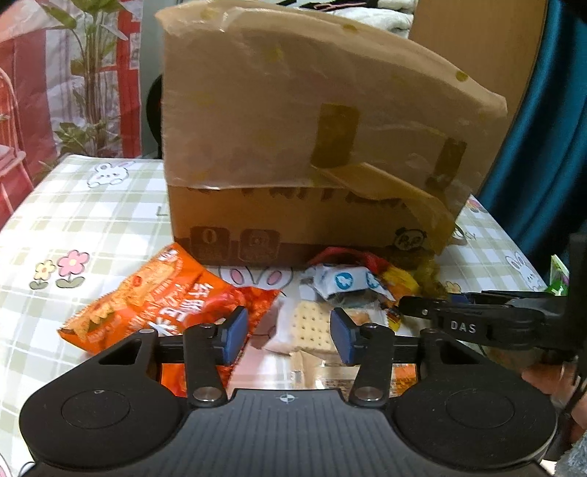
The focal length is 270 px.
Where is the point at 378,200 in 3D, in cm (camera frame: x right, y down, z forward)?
(7.8, -4.0, 22.6)

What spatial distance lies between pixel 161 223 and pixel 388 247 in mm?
256

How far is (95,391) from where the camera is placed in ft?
0.164

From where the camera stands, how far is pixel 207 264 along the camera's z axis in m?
0.260

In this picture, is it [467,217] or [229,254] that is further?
[467,217]

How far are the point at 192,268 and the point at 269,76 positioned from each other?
151 millimetres

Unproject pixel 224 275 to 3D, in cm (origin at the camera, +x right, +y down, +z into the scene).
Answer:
(-6.3, 2.7, 26.2)

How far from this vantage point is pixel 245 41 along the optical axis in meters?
0.127

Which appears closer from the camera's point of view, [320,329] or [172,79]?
[172,79]

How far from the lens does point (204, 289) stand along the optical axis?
191 mm

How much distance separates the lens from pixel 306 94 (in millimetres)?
157

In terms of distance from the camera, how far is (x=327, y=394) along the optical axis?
0.060 m

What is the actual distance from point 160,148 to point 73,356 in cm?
129.8

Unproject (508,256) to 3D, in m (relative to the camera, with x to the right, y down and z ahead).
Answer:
(0.401, 0.016, 0.381)

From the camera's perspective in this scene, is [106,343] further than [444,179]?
No

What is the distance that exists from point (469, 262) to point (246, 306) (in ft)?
1.119

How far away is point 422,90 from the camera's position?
156 millimetres

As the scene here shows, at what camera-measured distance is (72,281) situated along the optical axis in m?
0.213

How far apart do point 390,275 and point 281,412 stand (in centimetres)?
22.7

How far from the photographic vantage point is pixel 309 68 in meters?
0.144

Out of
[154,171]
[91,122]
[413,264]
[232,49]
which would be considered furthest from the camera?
[91,122]

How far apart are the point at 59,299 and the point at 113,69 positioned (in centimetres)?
87.2

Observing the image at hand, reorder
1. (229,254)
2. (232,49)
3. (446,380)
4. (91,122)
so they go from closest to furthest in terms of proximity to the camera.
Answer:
(446,380) < (232,49) < (229,254) < (91,122)
